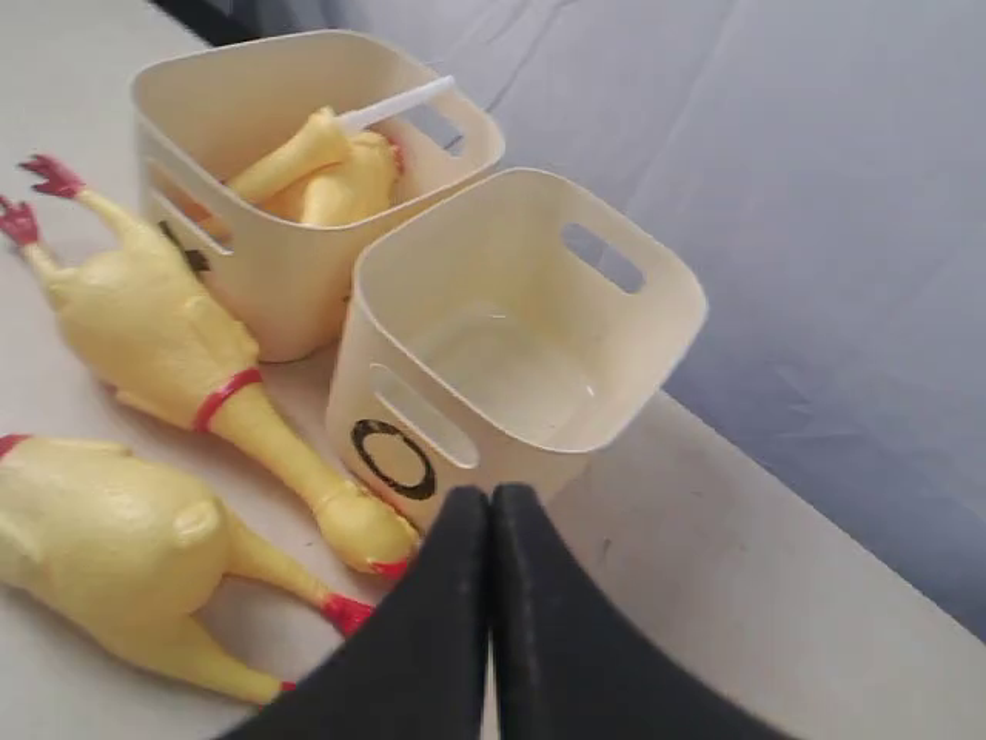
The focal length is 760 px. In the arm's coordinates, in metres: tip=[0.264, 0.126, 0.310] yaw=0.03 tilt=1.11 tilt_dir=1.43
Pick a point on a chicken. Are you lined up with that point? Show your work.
Chicken: pixel (117, 540)
Spot straight below the gripper: below the image
Error right in the image: about -0.089 m
Error up in the image: about 0.115 m
Image right, in the arm's axes = (cos(yaw), sin(yaw)) = (cos(0.03), sin(0.03)) = (1.000, 0.030)
Image up, in the arm's axes = (-sin(yaw), cos(yaw)) = (-0.030, 1.000)
Move = error right * image right + error up * image up = -0.089 * (1.000, 0.030) + 0.115 * (-0.030, 1.000) = (-0.092, 0.112) m
New position = tip + move = (0.264, 0.126) + (-0.092, 0.112) = (0.172, 0.238) m
Length of the move = sqrt((-0.092)^2 + 0.112^2) = 0.145 m
Lined up (within 0.02 m)? 0.145 >= 0.02, so no
